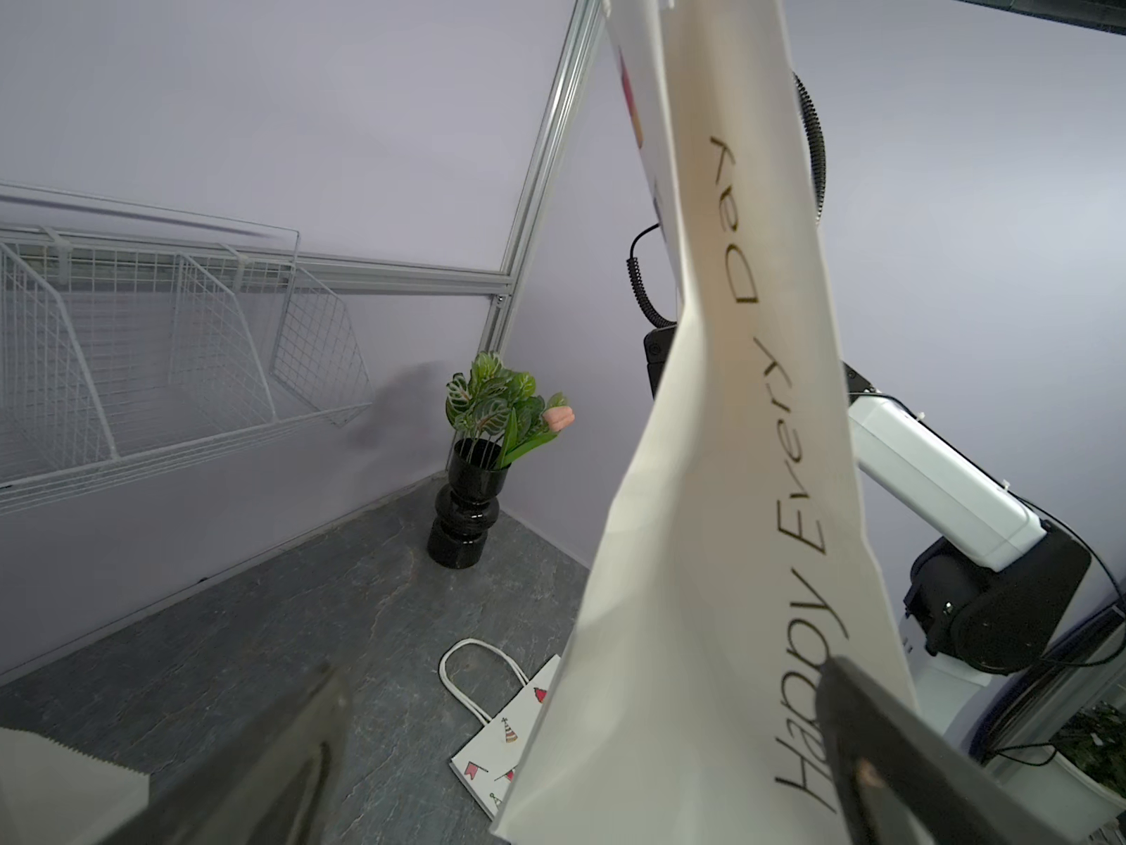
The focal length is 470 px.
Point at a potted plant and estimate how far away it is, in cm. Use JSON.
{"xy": [504, 420], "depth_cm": 72.0}
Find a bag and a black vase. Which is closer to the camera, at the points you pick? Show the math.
Bag: pixel (485, 764), depth ≈ 52.0 cm
Black vase: pixel (466, 500), depth ≈ 73.0 cm
Comparison: 52.0 < 73.0
Closer to the camera: bag
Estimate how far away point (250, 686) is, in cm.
50.6
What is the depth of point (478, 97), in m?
0.668
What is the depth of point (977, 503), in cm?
36.6
